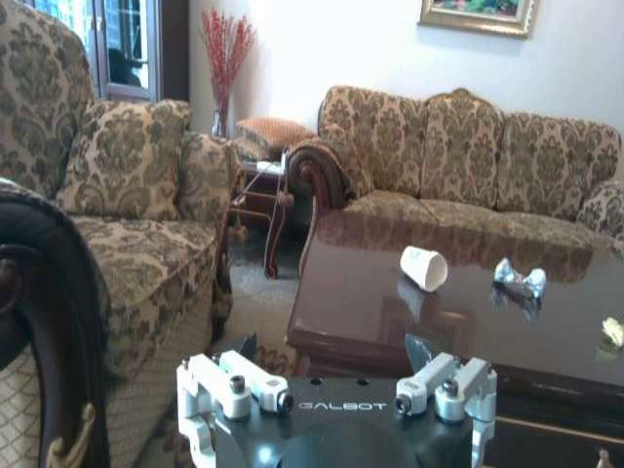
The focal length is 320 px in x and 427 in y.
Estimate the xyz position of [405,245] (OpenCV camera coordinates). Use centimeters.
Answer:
(30.0, 2.5, 107.9)

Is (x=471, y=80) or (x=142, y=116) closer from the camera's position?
(x=142, y=116)

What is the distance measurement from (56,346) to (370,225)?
971mm

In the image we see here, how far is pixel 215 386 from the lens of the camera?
0.445 feet

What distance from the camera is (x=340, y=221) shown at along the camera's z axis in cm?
124.0

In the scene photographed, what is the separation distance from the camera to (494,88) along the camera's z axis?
8.032ft

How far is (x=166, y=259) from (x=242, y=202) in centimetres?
103.5

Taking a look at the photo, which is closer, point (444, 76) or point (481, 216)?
point (481, 216)

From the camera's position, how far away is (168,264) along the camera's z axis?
91.1 centimetres

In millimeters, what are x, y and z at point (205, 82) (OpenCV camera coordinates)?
(-935, -959, 2649)

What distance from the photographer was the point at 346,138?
6.353 feet

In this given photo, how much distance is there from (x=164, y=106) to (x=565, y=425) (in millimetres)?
1404

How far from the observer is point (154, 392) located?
0.945 m

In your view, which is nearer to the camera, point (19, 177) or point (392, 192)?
point (19, 177)

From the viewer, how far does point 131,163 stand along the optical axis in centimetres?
115.6

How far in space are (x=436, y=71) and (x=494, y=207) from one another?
90.1 cm

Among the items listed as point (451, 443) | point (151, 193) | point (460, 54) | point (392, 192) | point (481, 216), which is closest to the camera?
point (451, 443)

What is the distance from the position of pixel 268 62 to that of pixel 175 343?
6.621 feet

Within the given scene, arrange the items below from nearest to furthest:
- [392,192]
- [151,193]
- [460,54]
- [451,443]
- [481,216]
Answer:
[451,443] < [151,193] < [481,216] < [392,192] < [460,54]

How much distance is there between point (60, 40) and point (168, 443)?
121.8 centimetres

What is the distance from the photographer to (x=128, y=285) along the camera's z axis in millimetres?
792

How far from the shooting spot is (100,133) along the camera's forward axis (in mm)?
1186

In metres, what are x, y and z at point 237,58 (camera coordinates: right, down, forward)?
(-0.626, -1.047, 2.494)
